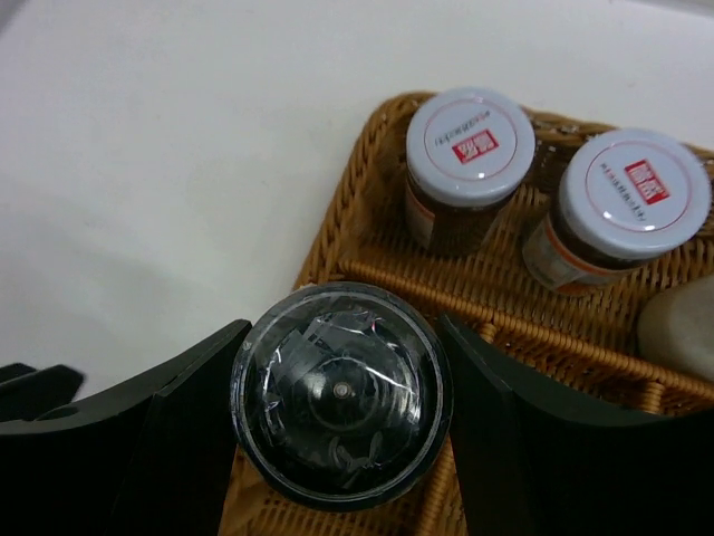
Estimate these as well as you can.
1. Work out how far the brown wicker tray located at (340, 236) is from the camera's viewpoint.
9.9 inches
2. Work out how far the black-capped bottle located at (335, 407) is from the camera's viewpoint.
4.5 inches
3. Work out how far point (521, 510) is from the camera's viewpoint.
2.9 inches
